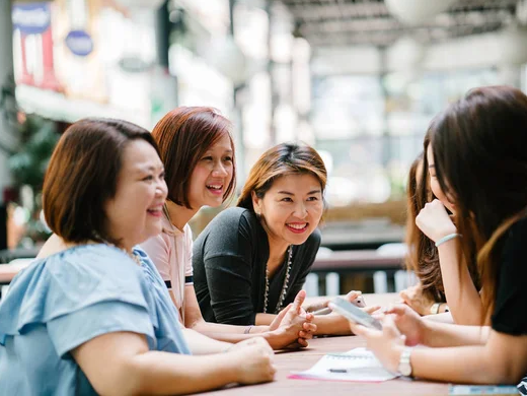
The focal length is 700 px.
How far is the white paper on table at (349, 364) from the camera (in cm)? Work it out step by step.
Edges: (288, 376), (396, 376)
True size ≈ 24.8 cm
Size in the image = 396 − 288 = 108 px
Distance = focal length × true size ÷ size in the image = 700 × 24.8 ÷ 108 = 160.7 cm
